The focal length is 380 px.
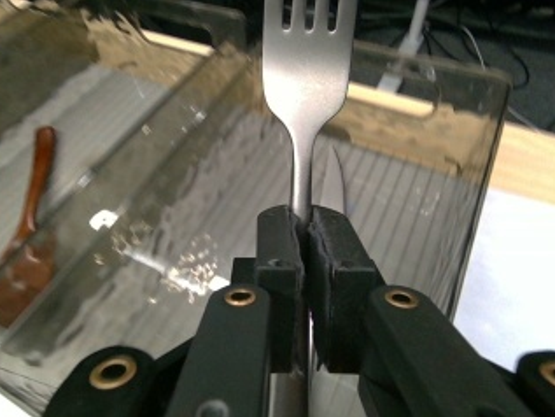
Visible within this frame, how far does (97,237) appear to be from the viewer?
0.568ft

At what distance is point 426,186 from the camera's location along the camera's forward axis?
0.907ft

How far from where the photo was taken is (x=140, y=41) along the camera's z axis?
34.5 centimetres

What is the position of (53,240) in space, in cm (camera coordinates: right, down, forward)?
(-11.4, 1.6, 18.7)

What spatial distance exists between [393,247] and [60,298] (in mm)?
192

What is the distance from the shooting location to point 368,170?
28.6cm

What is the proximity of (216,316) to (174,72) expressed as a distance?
1.086 ft

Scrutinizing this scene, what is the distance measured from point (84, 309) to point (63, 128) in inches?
8.22

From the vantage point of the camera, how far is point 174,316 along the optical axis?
228 millimetres

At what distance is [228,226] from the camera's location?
10.36 inches

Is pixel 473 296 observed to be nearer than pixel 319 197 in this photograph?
Yes

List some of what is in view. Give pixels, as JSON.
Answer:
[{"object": "fork", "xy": [307, 77]}]

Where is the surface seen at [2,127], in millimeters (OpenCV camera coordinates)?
(-222, -66, 295)

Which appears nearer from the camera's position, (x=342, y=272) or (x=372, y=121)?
(x=342, y=272)

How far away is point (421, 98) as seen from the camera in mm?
259

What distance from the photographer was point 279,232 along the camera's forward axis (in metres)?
0.089

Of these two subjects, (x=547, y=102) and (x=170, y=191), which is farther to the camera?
(x=547, y=102)

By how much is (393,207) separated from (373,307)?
209 mm
